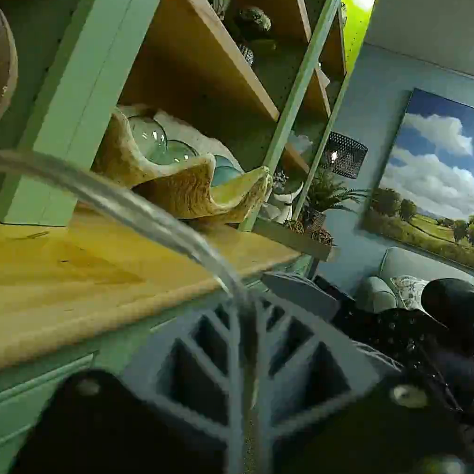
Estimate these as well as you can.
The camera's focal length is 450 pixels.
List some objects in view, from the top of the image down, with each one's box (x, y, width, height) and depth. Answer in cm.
green potted plant: [302, 165, 68, 80]; 311.2 cm
patterned throw pillow: [387, 275, 43, 36]; 291.0 cm

